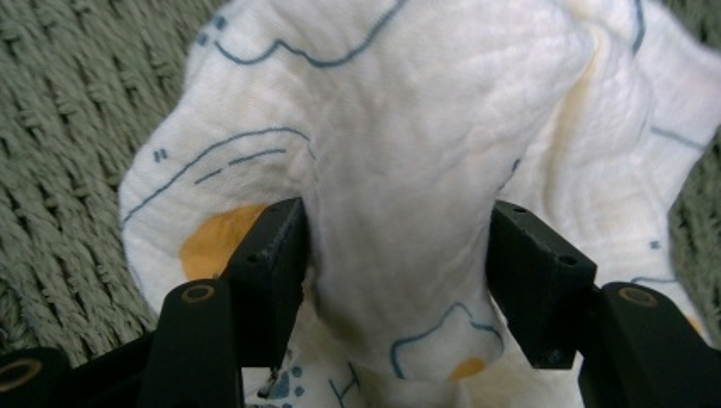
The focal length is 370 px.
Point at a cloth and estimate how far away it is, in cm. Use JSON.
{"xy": [589, 140], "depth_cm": 8.7}
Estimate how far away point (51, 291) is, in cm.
11.6
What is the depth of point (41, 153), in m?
0.111
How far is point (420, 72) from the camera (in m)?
0.078
